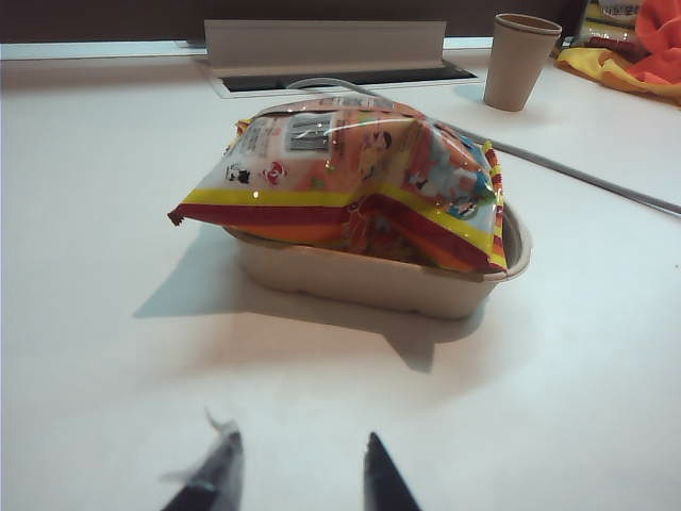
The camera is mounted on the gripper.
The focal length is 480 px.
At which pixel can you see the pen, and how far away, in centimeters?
No pen in view, so I can't say.
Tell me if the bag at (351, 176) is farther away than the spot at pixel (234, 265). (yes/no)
no
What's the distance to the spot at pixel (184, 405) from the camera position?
Around 23 centimetres.
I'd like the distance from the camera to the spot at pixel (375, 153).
Close to 24 centimetres.
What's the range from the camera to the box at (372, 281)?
Looks like 27 centimetres.
